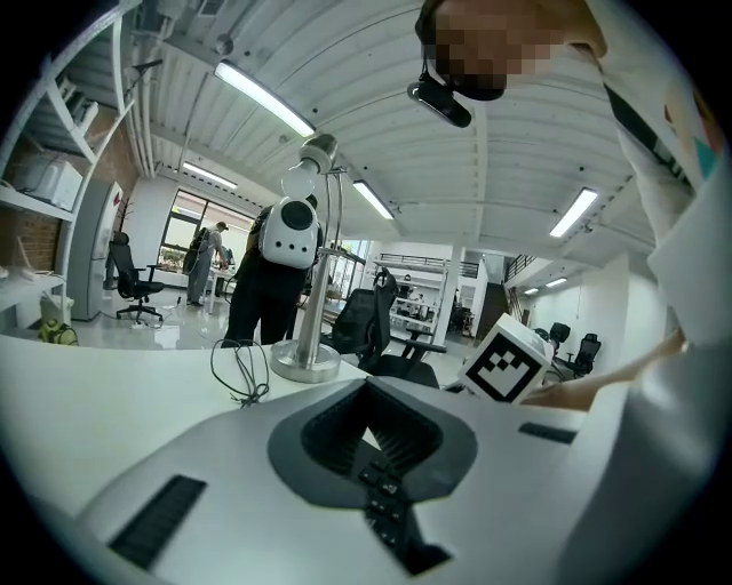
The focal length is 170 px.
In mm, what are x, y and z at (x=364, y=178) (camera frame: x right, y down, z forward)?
(-17, -2007, 2688)

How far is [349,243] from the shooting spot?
5.03 meters

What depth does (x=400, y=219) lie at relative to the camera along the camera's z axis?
3.96 metres

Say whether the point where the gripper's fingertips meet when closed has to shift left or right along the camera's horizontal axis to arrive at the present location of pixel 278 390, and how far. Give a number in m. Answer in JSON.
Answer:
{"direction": "left", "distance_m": 0.143}

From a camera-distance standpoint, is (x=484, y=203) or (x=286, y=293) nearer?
(x=286, y=293)

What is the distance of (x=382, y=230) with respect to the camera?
4676mm

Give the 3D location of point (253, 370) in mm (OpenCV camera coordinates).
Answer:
(-194, 135, 254)

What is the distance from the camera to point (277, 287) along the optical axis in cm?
95.9

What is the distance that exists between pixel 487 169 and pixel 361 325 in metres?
2.56

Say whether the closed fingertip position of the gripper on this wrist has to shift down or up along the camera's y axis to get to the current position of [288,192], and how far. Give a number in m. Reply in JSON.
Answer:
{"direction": "up", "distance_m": 0.206}

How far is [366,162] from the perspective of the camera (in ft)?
7.44

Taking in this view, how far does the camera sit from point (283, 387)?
24.0 centimetres

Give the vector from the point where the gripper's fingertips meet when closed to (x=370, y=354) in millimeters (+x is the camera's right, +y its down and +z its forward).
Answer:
(24, 366, 1018)

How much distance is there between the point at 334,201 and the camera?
374.4 cm

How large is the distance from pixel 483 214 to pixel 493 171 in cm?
116.7

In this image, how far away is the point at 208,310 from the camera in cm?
247.5

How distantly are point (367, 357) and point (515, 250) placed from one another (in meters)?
4.25

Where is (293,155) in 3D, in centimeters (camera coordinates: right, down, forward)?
(-118.3, -226.7, 226.9)

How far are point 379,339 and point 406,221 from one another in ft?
12.12

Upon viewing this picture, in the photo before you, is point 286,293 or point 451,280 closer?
point 286,293

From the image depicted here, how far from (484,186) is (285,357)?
9.340ft

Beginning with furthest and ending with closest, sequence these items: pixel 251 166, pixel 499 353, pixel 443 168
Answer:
pixel 251 166 → pixel 443 168 → pixel 499 353

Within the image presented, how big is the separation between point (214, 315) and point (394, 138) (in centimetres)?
378.6

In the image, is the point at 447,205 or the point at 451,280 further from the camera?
the point at 451,280

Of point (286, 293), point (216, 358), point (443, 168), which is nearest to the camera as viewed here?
point (216, 358)

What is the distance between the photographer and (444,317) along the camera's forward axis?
3818mm

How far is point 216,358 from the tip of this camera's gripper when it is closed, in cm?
31.3
